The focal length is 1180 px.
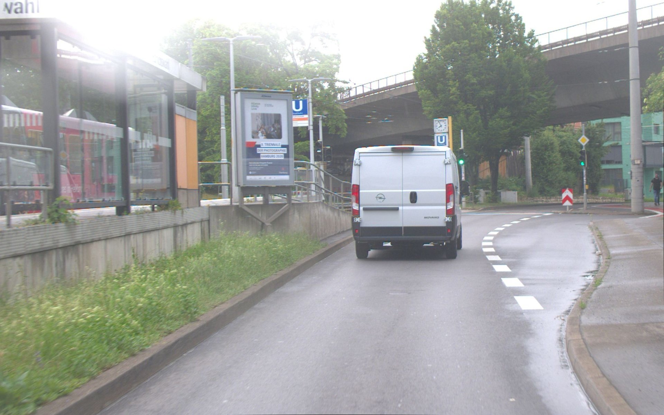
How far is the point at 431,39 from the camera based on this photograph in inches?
2582

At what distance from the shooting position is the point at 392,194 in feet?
73.4

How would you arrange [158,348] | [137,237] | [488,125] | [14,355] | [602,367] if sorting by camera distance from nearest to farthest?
[14,355], [602,367], [158,348], [137,237], [488,125]

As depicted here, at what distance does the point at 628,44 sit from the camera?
66.6m

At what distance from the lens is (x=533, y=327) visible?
40.9ft

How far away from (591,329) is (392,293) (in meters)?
5.30

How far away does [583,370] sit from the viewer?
922cm

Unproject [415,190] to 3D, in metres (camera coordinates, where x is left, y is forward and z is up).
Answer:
(-1.61, 22.35, 0.24)

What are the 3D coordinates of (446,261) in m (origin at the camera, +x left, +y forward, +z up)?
(-2.20, 22.23, -1.09)

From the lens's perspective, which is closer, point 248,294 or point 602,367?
point 602,367

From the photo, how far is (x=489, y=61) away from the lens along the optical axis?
207 ft

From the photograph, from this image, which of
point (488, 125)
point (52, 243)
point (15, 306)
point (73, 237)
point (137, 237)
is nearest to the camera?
point (15, 306)

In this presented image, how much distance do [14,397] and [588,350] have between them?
4994 mm

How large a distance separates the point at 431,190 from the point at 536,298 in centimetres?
723

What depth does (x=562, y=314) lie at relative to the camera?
1338 cm

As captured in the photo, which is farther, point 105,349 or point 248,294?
point 248,294

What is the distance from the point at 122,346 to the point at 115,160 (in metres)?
7.87

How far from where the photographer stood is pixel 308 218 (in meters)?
25.9

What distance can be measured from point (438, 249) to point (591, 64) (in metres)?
54.0

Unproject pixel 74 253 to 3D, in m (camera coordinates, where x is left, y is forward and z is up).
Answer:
(3.03, 14.04, -0.59)

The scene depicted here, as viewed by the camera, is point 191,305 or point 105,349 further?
point 191,305

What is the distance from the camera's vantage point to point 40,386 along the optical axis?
7.49m

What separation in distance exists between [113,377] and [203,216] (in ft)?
47.1
